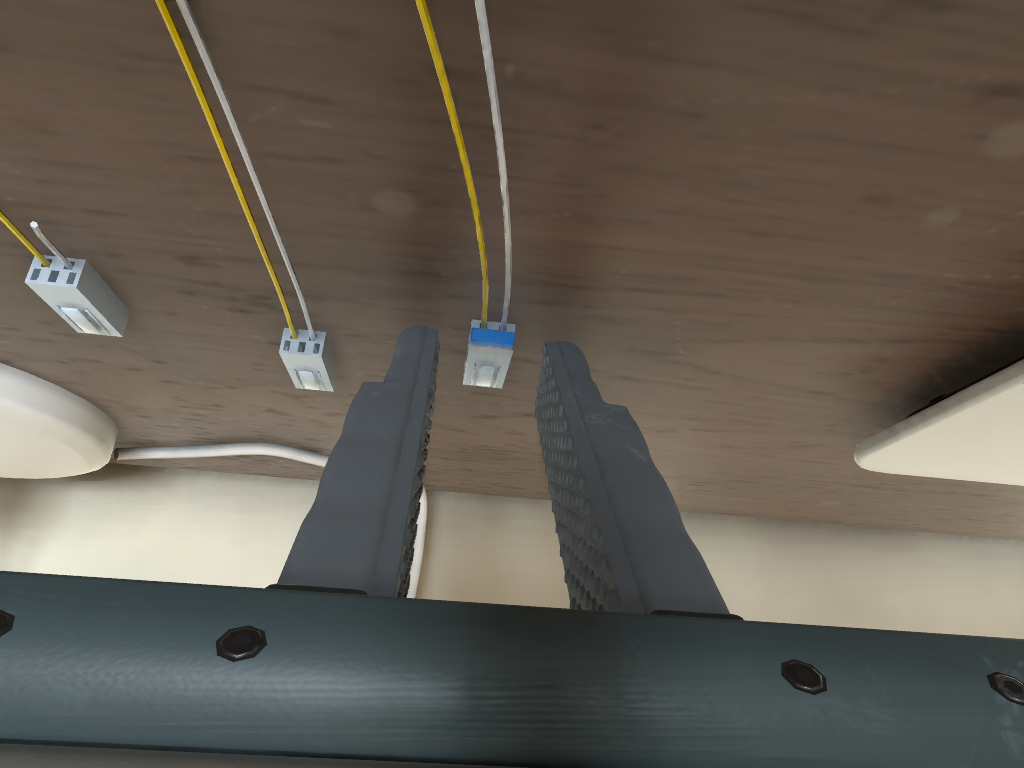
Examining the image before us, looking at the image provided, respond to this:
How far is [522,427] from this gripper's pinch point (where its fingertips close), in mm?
89

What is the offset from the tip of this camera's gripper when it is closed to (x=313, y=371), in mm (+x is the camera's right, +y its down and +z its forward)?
(-58, 0, 18)

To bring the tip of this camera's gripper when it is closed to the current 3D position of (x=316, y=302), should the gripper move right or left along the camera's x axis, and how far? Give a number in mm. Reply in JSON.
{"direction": "left", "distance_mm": 50}

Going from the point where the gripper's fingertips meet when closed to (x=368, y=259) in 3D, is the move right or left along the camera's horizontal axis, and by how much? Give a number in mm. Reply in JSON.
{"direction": "left", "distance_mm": 30}

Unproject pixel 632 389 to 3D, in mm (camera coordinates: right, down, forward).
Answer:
(43, 2, 247)

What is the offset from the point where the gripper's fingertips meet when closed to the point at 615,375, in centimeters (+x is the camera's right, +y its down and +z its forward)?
(4.3, 0.1, 2.8)

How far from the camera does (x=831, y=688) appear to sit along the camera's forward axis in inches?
2.85

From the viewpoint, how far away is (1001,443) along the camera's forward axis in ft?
0.734

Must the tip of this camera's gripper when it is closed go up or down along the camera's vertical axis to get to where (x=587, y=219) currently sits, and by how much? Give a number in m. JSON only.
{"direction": "up", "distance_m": 0.034}

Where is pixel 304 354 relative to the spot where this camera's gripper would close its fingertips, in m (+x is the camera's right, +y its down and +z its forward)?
(-0.058, -0.005, 0.006)

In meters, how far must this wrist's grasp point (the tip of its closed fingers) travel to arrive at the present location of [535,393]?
0.051

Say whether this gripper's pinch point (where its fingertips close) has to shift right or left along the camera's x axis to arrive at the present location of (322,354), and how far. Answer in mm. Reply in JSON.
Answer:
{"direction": "left", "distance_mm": 52}

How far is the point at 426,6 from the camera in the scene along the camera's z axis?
107 mm

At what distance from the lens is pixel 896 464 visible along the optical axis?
0.823 ft

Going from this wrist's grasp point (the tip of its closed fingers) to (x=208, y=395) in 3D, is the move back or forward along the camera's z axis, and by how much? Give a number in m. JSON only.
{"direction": "forward", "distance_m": 0.072}

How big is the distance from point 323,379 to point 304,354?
19mm

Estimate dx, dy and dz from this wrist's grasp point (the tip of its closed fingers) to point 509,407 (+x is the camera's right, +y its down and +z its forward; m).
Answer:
(0.006, 0.013, 0.064)
